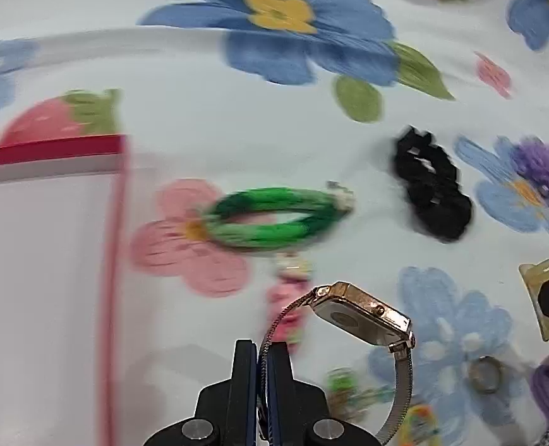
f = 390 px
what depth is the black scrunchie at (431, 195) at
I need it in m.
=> Its depth is about 0.247 metres.
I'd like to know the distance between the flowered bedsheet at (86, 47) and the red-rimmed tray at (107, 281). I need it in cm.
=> Close to 22.2 centimetres.
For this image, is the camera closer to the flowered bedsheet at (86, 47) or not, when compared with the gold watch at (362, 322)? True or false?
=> false
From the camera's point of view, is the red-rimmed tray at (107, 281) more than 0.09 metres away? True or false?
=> true
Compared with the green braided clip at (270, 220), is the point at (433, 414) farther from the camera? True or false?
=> false
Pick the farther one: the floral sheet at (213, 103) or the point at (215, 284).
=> The floral sheet at (213, 103) lies farther out.
